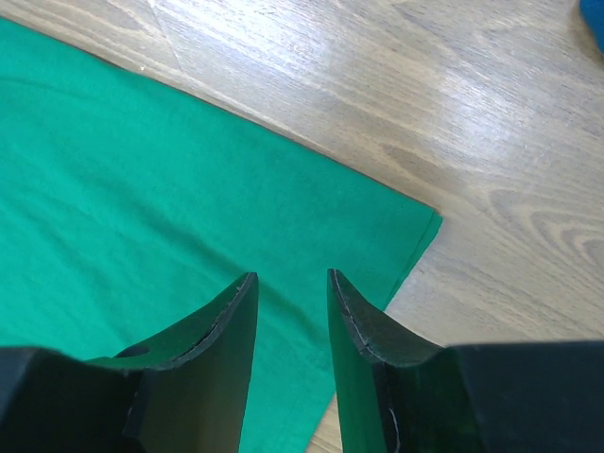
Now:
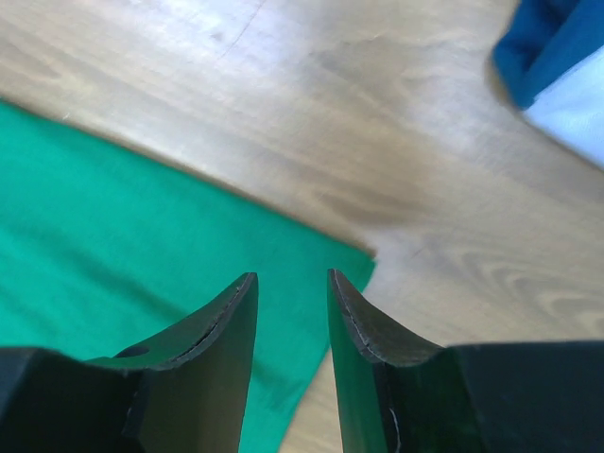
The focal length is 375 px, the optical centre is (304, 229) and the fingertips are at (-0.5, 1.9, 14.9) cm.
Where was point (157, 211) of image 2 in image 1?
[224, 161]
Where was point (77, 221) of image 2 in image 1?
[143, 172]
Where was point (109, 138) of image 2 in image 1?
[184, 88]
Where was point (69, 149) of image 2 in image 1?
[144, 99]
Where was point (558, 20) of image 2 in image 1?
out of view
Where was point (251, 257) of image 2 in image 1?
[315, 211]
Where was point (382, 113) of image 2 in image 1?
[459, 65]
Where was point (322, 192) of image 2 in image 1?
[392, 146]
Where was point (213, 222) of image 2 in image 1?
[279, 174]
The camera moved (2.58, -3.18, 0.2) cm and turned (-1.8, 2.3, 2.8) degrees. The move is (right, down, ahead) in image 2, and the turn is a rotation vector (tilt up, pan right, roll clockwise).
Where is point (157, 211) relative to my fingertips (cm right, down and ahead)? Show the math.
Match in image 1: (224, 161)
Lens distortion: small
Corrected for the turn = (224, 161) rotated by (1.8, -2.3, -2.8) degrees = (204, 152)
Parallax in y = 152 − 211 = -59 px
Pixels from centre = 152 − 229 = -77 px
Depth = (focal length × move down − pixels from centre × move ahead) ÷ parallax = (375 × (-3.18) − (-77) × 0.2) ÷ (-59) = (-1192.5 − (-15.4)) ÷ (-59) = -1177.1 ÷ (-59) = 20.0 cm
Right of the camera = (x − centre x) × depth ÷ focal length = (157 − 304) × 20.0 ÷ 375 = -7.8 cm
Down from the camera = (y − centre y) × depth ÷ focal length = (211 − 229) × 20.0 ÷ 375 = -1.0 cm
From the fingertips = (right, down, depth) − fingertips = (-7.8, -1.0, 20.0) − (-0.5, 1.9, 14.9) = (-7.3, -2.9, 5.1) cm
Between the fingers? no
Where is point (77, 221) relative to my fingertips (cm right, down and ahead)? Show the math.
Match in image 1: (143, 172)
Lens distortion: small
Corrected for the turn = (143, 172) rotated by (1.8, -2.3, -2.8) degrees = (121, 167)
Parallax in y = 167 − 221 = -54 px
Pixels from centre = 167 − 229 = -62 px
Depth = (focal length × move down − pixels from centre × move ahead) ÷ parallax = (375 × (-3.18) − (-62) × 0.2) ÷ (-54) = (-1192.5 − (-12.4)) ÷ (-54) = -1180.1 ÷ (-54) = 21.9 cm
Right of the camera = (x − centre x) × depth ÷ focal length = (77 − 304) × 21.9 ÷ 375 = -13.3 cm
Down from the camera = (y − centre y) × depth ÷ focal length = (221 − 229) × 21.9 ÷ 375 = -0.5 cm
From the fingertips = (right, down, depth) − fingertips = (-13.3, -0.5, 21.9) − (-0.5, 1.9, 14.9) = (-12.8, -2.4, 7.0) cm
Between the fingers? no
